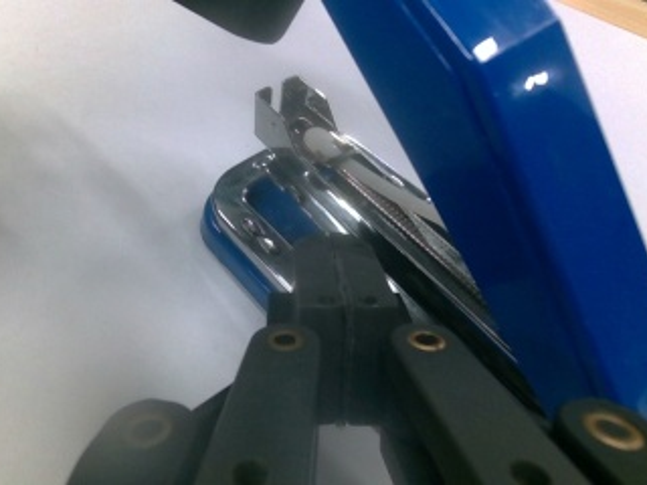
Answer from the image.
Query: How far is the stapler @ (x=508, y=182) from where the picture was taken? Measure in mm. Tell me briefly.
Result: Its depth is about 74 millimetres.
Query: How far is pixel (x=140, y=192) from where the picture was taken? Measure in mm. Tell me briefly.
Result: Its depth is about 142 millimetres.
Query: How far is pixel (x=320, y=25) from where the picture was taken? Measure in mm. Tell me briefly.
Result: Its depth is about 215 millimetres.
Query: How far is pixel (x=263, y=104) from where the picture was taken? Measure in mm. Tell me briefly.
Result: Its depth is about 113 millimetres.
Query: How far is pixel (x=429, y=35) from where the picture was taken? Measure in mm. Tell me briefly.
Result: Its depth is about 71 millimetres.
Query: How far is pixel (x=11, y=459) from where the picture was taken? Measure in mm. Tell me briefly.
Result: Its depth is about 93 millimetres.
